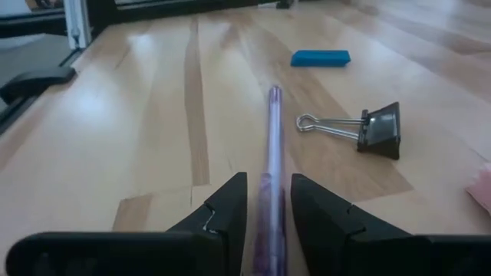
| forward distance from the fingertips along the tool axis to the blue block at x=320, y=57 | 14.3 cm |
| the purple pen at x=273, y=146 forward offset from fingertips along the tool axis | 3.8 cm |
| TCP aim correction toward the black clip at x=368, y=127 | right 5.9 cm, then up 1.3 cm |
| end effector to the black clip at x=368, y=127 axial | 4.0 cm |
